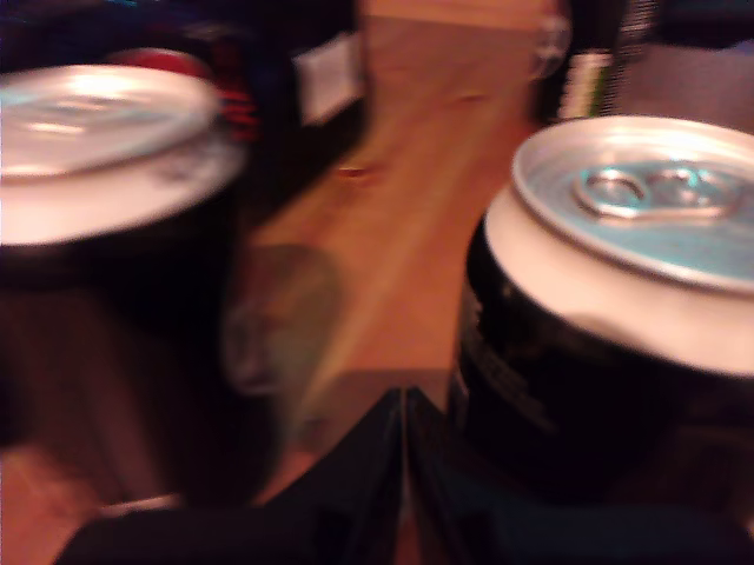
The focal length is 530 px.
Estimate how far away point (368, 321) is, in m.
0.226
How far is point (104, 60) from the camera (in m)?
0.177
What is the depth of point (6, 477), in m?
0.166
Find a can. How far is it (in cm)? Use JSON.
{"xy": [119, 312], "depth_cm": 9.8}
